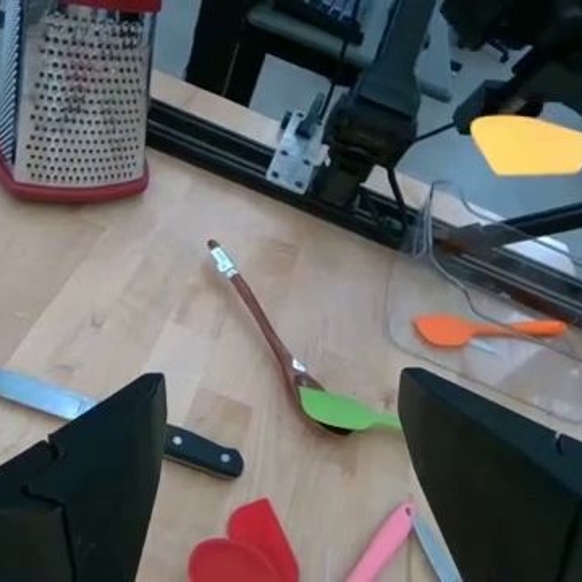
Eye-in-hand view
sideways + vertical offset from gripper axis to the light green spoon @ (340, 411)
Give it in cm.
Answer: right 7.8 cm, down 17.7 cm
How far are you from the brown spoon @ (296, 374)? Measure from the fingertips. Give it in cm.
Answer: 34.0 cm
Is the black-handled knife @ (217, 459) to the gripper's left or to its right?
Answer: left
What's the along-axis gap between the gripper tips and the light green spoon @ (340, 411)? Give it in cm.
Answer: 27.1 cm
Still short of the black-handled knife @ (217, 459) after the jaws advance 30 cm straight ahead?
Answer: nope
